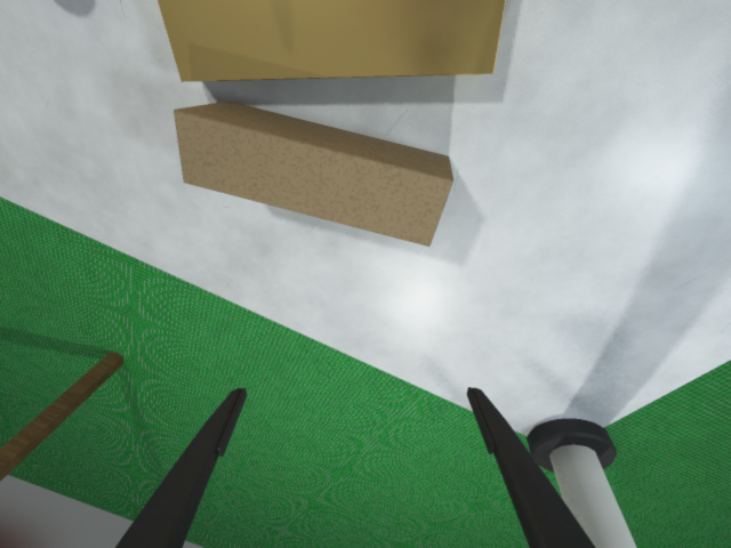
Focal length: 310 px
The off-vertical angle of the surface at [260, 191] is 90°.
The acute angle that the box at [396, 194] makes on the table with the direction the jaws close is 10°.
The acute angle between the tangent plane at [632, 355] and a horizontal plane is 0°.
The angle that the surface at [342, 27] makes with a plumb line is 90°.
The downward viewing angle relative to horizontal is 56°.
